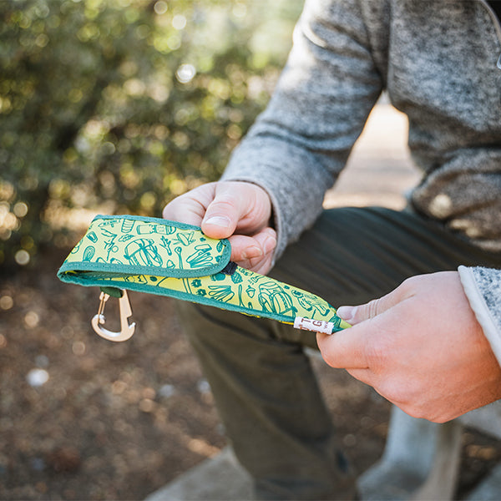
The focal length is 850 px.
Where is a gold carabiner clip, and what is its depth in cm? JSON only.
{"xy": [123, 320], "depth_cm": 62.4}
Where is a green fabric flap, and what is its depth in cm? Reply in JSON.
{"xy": [146, 249], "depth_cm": 61.0}
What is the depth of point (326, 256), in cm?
77.7
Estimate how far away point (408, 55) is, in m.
0.759
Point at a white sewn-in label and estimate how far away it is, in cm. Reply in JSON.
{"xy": [313, 325], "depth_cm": 60.3}
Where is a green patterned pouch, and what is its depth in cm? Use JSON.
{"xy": [183, 273], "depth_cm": 60.4}
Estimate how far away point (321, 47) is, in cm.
82.1
